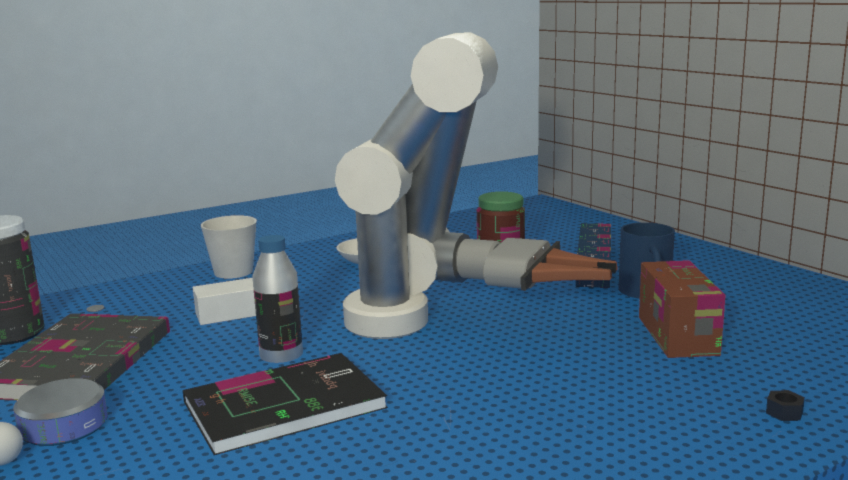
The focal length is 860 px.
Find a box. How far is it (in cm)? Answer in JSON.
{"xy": [681, 309], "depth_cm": 97.0}
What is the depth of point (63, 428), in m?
0.834
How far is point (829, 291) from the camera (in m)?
1.173
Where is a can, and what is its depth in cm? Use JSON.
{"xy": [60, 411], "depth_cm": 83.3}
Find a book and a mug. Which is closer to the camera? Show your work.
Book: pixel (281, 402), depth ~ 88.0 cm
Mug: pixel (642, 252), depth ~ 115.0 cm
Depths: 88.0 < 115.0
Closer: book
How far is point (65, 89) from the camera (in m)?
3.886
